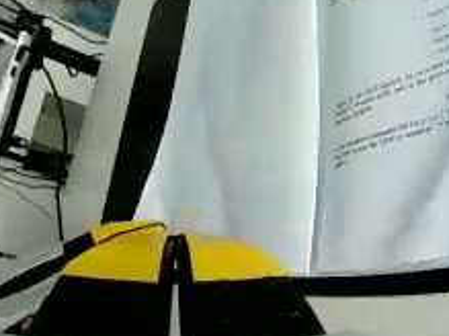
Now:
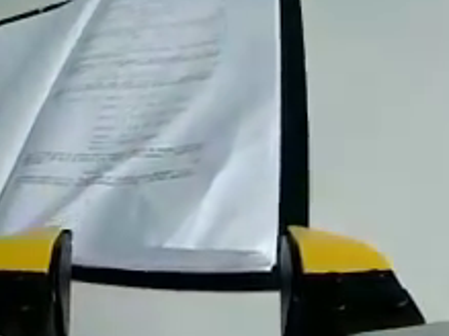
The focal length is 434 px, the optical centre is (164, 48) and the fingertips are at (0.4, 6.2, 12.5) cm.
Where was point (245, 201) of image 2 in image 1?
out of view
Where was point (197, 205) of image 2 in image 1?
out of view
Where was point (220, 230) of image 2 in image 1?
out of view
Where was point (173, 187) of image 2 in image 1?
out of view
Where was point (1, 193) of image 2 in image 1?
[318, 185]
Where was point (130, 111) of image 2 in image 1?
out of view
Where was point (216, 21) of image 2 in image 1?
out of view
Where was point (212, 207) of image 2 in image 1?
out of view
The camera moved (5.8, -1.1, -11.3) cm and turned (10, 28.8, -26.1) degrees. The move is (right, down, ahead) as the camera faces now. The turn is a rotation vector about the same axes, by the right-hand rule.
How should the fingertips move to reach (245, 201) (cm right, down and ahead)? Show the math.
In image 1: out of view, so can't triangulate
Estimated depth ≈ 19.8 cm
Right of the camera ≈ 3.9 cm
Down from the camera ≈ 7.4 cm
From the fingertips = (right, down, depth) - fingertips = (3.9, 7.4, 19.8) - (0.4, 6.2, 12.5) = (3.5, 1.2, 7.3) cm
Between the fingers? no
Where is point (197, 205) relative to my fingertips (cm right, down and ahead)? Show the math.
In image 1: out of view, so can't triangulate
Estimated depth ≈ 20.5 cm
Right of the camera ≈ 1.6 cm
Down from the camera ≈ 7.8 cm
From the fingertips = (right, down, depth) - fingertips = (1.6, 7.8, 20.5) - (0.4, 6.2, 12.5) = (1.2, 1.6, 8.0) cm
Between the fingers? no
